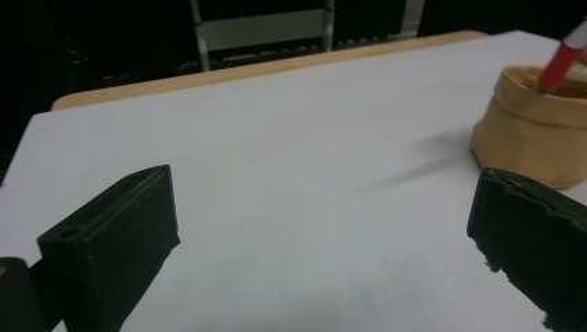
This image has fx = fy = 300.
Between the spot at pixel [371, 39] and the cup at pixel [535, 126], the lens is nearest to the cup at pixel [535, 126].
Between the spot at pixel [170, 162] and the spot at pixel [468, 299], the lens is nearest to the spot at pixel [468, 299].
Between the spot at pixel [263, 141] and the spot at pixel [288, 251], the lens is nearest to the spot at pixel [288, 251].
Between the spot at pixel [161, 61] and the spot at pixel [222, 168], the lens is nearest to the spot at pixel [222, 168].
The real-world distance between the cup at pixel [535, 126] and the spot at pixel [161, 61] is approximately 1.68 m.
